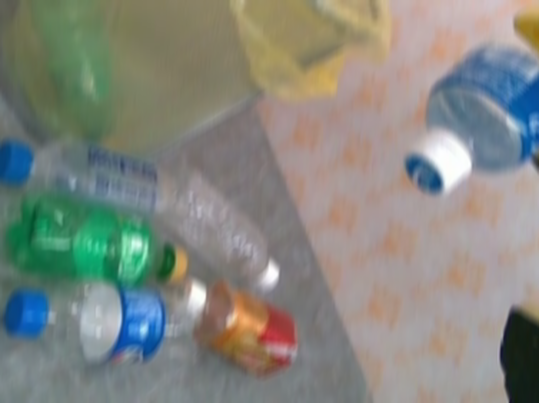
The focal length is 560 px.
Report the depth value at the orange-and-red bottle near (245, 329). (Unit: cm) It's about 51.0 cm away.
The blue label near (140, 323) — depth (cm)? Depth: 41.7 cm.
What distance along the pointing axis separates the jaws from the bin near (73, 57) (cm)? 37.0 cm more.
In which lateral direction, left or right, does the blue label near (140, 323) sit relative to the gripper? The answer is left.
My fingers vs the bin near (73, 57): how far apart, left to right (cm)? Looks like 12.4 cm left.
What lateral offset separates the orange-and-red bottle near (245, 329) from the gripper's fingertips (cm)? 2.0 cm right, more or less.
